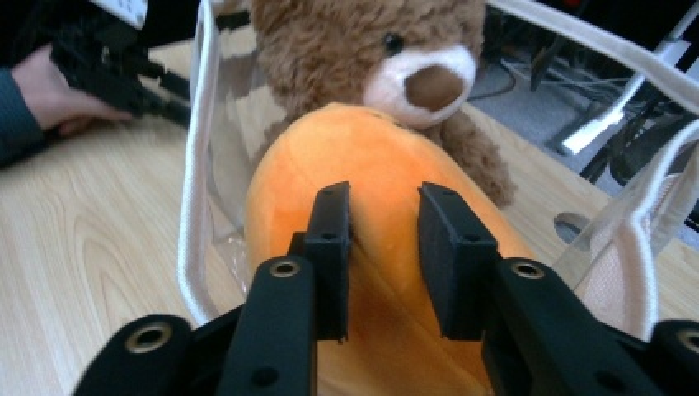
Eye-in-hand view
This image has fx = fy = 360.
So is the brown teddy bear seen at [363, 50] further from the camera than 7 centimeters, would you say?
Yes.
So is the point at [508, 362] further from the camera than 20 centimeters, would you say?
No.
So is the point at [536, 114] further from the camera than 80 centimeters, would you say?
Yes.
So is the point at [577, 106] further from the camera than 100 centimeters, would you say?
Yes.
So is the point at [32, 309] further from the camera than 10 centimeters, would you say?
Yes.
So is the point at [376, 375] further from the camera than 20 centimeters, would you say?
No.
